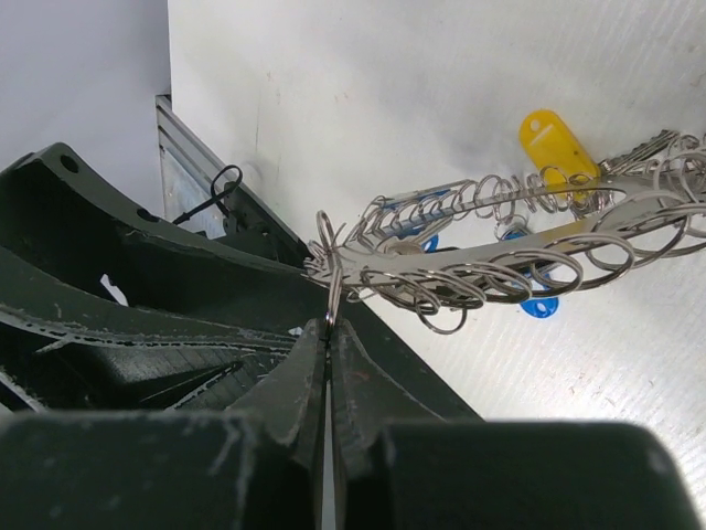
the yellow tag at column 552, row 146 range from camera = 0.22 meters
